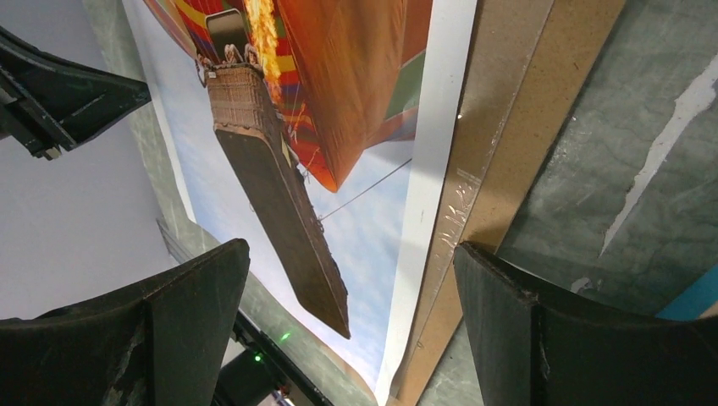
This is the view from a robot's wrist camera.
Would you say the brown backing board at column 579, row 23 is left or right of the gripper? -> Right for the brown backing board at column 579, row 23.
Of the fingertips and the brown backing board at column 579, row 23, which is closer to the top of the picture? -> The brown backing board at column 579, row 23 is closer to the top edge than the fingertips.
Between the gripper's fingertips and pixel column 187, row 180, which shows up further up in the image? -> Pixel column 187, row 180 is further up in the image.
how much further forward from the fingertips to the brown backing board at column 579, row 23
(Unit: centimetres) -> The brown backing board at column 579, row 23 is 1.6 cm ahead.
